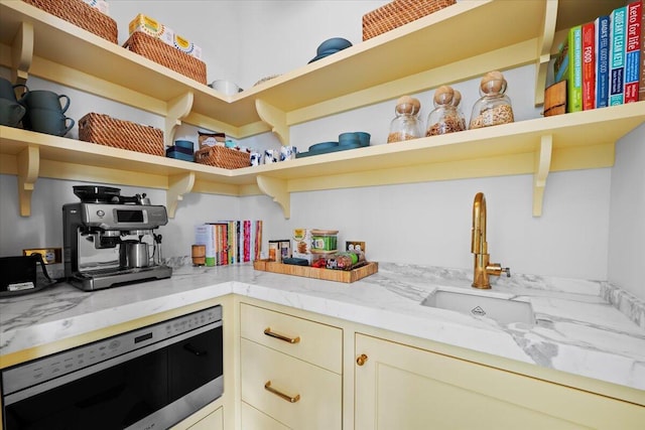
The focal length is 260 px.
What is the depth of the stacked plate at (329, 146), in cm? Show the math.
Edge pixels: (297, 153), (370, 140)
Physical size ≈ 35.3 cm
Size in pixels = √((370 − 297)² + (153 − 140)²) = 74 px
Depth = focal length × physical size / size in pixels = 260 × 35.3 / 74 = 124.0 cm
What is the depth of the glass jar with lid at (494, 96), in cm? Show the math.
Edge pixels: (492, 71), (492, 126)
Physical size ≈ 19.8 cm
Size in pixels = 126 − 71 = 55 px
Depth = focal length × physical size / size in pixels = 260 × 19.8 / 55 = 93.6 cm
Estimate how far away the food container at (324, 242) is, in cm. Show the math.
Edge pixels: (311, 241), (337, 241)
Physical size ≈ 13.9 cm
Size in pixels = 337 − 311 = 26 px
Depth = focal length × physical size / size in pixels = 260 × 13.9 / 26 = 139.0 cm
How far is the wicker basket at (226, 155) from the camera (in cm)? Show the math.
Edge pixels: (195, 152), (250, 163)
Physical size ≈ 33.7 cm
Size in pixels = √((250 − 195)² + (163 − 152)²) = 56 px
Depth = focal length × physical size / size in pixels = 260 × 33.7 / 56 = 156.5 cm
